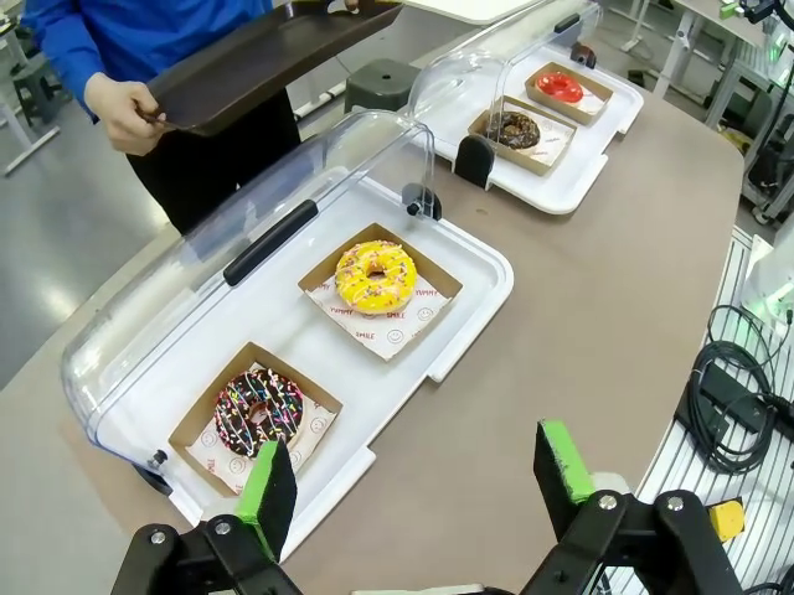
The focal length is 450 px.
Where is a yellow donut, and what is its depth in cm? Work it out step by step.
Pixel: (376, 273)
Endpoints: (335, 277), (416, 277)
Size in the image = 416 − 335 = 81 px
True size ≈ 9.1 cm
Depth = focal length × true size / size in the image = 450 × 9.1 / 81 = 50.6 cm
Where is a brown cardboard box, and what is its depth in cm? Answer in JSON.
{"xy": [522, 158], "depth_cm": 62.9}
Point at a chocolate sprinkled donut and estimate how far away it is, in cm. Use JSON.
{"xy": [519, 133], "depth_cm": 63.4}
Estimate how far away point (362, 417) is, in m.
0.453
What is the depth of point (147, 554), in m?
0.077
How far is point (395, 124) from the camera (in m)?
0.420
